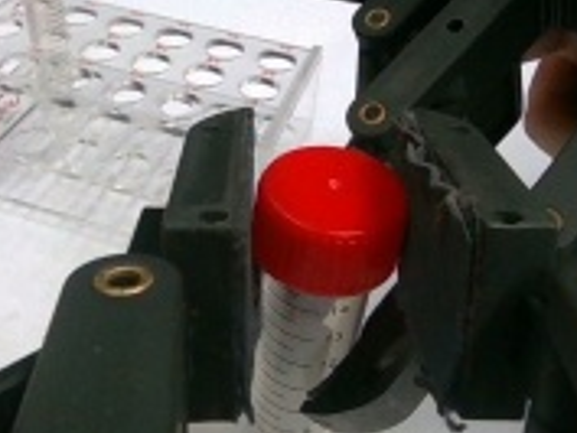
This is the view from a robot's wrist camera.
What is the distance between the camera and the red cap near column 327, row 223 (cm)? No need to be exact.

9 centimetres

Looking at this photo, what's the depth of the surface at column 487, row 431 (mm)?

264 millimetres

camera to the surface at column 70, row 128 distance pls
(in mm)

316 millimetres

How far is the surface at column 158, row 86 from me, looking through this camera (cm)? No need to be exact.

28 centimetres

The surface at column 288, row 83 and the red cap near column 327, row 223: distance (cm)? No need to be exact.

21 centimetres

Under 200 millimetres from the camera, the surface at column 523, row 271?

Yes

